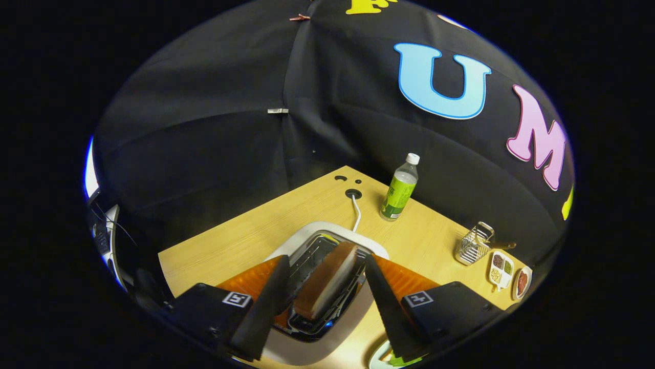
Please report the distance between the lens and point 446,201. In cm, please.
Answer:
50.8cm
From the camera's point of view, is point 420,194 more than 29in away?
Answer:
Nope
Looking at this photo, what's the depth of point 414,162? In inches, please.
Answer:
13.7in
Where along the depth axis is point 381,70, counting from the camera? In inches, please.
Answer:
16.3in
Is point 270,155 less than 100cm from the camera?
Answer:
Yep
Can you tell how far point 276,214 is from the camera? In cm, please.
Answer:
42.7cm
